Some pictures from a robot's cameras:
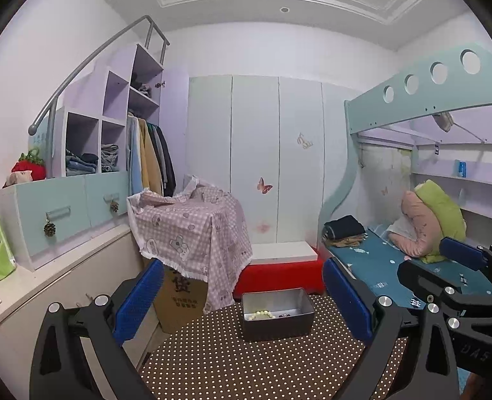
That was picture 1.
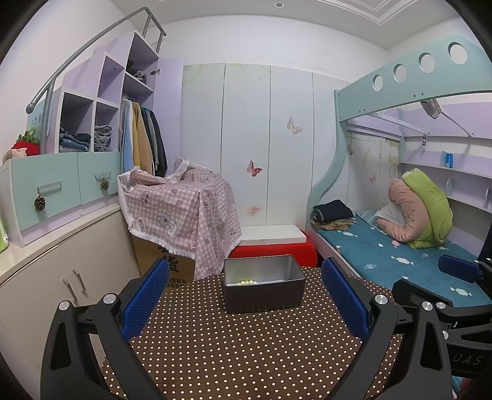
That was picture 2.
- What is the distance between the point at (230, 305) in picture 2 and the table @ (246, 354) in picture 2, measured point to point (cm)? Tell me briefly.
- ~10 cm
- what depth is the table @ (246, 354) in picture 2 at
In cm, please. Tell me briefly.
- 22 cm, roughly.
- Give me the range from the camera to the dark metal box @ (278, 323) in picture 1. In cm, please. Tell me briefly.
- Roughly 33 cm from the viewpoint.
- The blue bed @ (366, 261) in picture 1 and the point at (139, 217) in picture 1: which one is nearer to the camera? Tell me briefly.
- The point at (139, 217) in picture 1, by the look of it.
